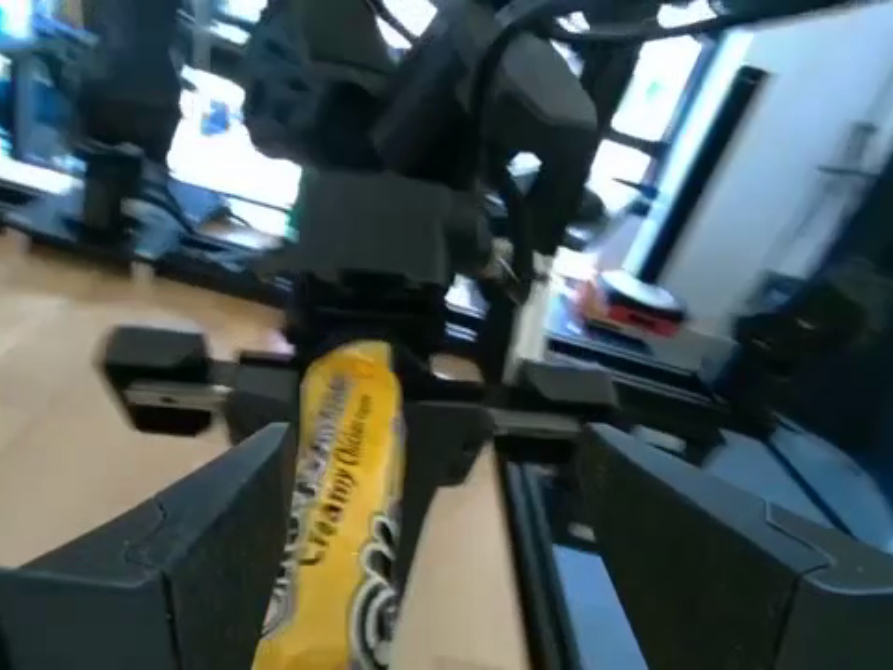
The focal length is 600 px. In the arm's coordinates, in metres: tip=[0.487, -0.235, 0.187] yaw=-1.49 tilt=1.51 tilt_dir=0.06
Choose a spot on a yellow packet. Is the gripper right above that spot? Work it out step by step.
Yellow packet: at (333, 598)
Going straight down, the gripper lands at: (357, 633)
Offset right in the image: about -0.005 m
Offset up in the image: about 0.007 m
Image right, in the arm's axes = (cos(yaw), sin(yaw)) = (cos(-1.49), sin(-1.49)) = (0.081, -0.997)
Image up, in the arm's axes = (-sin(yaw), cos(yaw)) = (0.997, 0.081)
Move = offset right * image right + offset up * image up = -0.005 * (0.081, -0.997) + 0.007 * (0.997, 0.081) = (0.007, 0.006) m
Goal = tip + move = (0.487, -0.235) + (0.007, 0.006) = (0.494, -0.229) m
Distance to move = sqrt(0.007^2 + 0.006^2) = 0.009 m
Lined up (within 0.02 m)? 0.009 < 0.02, so yes
